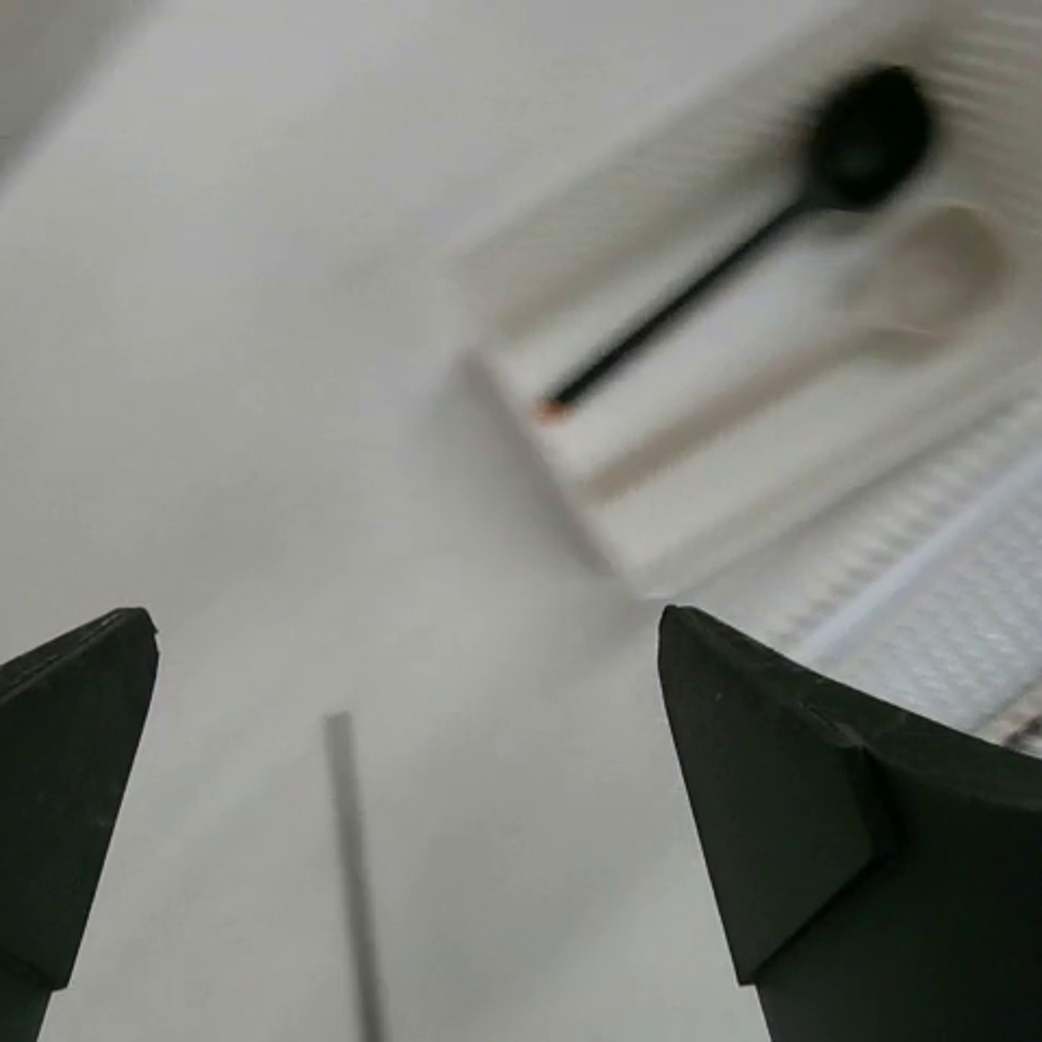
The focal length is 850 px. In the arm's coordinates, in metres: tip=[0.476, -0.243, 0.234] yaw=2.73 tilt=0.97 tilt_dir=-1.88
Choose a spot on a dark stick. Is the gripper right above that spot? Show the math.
Dark stick: at (337, 728)
Where the gripper would land: (501, 606)
Error right in the picture ≈ -0.071 m
Error up in the picture ≈ -0.052 m
Picture right, in the arm's axes = (cos(yaw), sin(yaw)) = (cos(2.73), sin(2.73)) = (-0.916, 0.400)
Picture up, in the arm's axes = (-sin(yaw), cos(yaw)) = (-0.400, -0.916)
Move = error right × picture right + error up × picture up = -0.071 × (-0.916, 0.400) + (-0.052) × (-0.400, -0.916) = (0.086, 0.019) m
Target = tip + move = (0.476, -0.243) + (0.086, 0.019) = (0.562, -0.224) m
Length of the move = √(0.086² + 0.019²) = 0.088 m
Lined up (within 0.02 m)? 0.088 ≥ 0.02, so no
